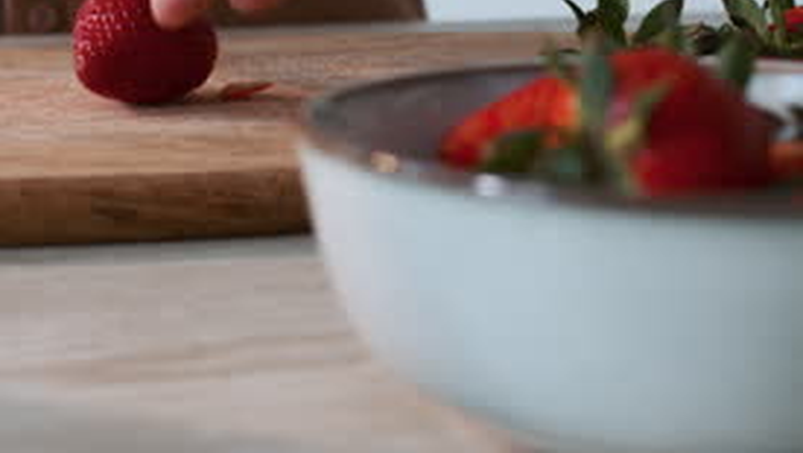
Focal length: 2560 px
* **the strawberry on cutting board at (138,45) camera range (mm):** 740
